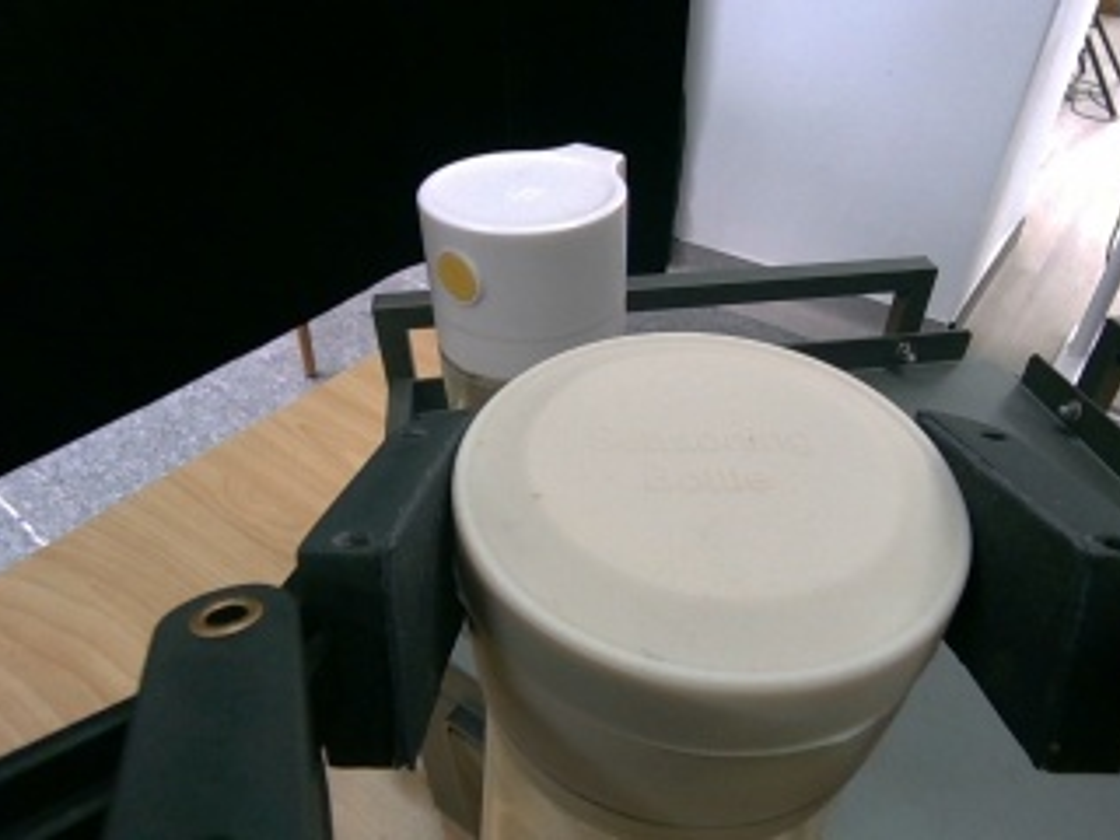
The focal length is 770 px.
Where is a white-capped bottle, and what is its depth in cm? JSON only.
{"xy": [523, 264], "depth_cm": 19.0}
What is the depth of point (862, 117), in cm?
173.4
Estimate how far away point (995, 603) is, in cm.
7.7
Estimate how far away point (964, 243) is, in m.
1.768
